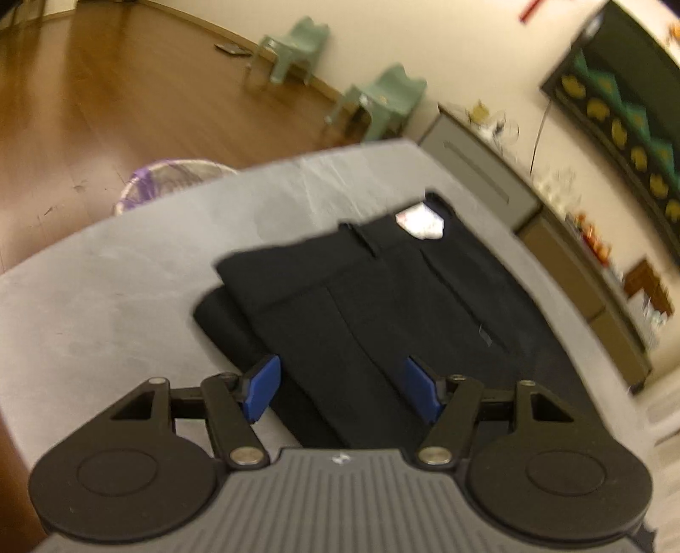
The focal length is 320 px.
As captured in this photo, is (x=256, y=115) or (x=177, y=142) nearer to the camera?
(x=177, y=142)

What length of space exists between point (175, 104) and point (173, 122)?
199 millimetres

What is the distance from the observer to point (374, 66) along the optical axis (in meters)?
1.662

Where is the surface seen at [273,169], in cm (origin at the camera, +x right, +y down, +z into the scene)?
(-7.4, -12.5, 31.5)

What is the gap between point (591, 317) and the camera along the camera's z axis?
1.209 m

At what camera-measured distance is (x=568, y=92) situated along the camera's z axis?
1.055 metres

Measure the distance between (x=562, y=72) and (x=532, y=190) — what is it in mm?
708

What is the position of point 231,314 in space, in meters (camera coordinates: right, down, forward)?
(-0.074, 0.018, 0.200)

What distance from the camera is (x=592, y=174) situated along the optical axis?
48.96 inches

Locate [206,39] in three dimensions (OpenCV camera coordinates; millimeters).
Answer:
(-1172, -2132, 1896)

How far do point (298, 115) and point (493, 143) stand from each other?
106.8 cm

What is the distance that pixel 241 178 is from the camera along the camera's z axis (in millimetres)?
283

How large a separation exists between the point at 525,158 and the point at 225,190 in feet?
5.745

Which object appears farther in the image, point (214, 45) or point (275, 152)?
point (214, 45)

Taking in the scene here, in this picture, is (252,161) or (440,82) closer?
(252,161)

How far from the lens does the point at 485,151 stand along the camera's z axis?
1.272 meters

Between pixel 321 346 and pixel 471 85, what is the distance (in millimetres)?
1841

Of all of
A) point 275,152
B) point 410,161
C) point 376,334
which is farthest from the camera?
point 275,152

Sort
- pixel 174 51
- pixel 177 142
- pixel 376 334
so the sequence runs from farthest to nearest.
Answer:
pixel 174 51
pixel 177 142
pixel 376 334

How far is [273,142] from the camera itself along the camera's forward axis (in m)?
1.311

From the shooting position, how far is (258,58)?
1.961 m

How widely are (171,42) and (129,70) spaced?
2.514 feet

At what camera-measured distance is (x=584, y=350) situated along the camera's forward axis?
463 mm
